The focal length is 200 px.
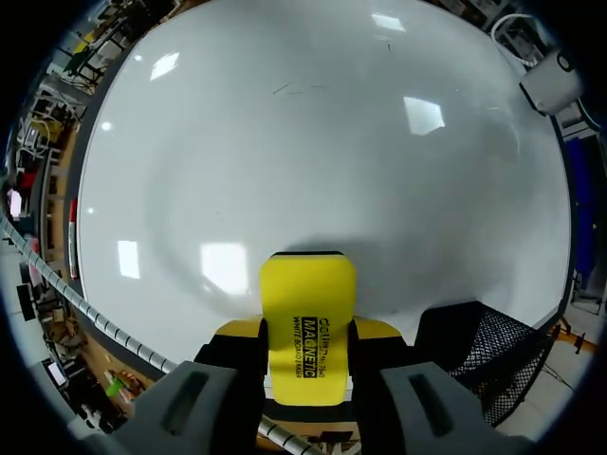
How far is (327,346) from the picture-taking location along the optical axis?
0.090m

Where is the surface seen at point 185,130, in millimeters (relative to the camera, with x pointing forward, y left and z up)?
(136, 109, 90)

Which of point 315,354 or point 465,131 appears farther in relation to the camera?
point 465,131

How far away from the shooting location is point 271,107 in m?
0.133

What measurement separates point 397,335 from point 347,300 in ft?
0.099

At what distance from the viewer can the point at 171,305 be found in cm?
14.0

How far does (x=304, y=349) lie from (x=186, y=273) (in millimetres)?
111

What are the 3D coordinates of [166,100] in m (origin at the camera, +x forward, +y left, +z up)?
(0.137, 0.152, 0.141)

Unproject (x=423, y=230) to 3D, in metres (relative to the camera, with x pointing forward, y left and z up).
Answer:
(0.129, -0.084, 0.001)

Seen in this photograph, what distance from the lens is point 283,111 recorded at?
132mm

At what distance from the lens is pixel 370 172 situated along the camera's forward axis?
0.428 ft

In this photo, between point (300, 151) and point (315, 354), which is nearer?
point (315, 354)

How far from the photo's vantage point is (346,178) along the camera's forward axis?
131mm

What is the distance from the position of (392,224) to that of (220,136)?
0.146 metres

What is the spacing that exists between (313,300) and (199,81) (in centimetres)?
21.8

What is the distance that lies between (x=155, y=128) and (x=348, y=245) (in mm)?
216

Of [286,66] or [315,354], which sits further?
[286,66]

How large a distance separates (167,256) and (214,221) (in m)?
0.059

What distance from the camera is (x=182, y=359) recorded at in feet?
0.464

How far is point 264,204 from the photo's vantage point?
0.134 m

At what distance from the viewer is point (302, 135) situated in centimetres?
13.2
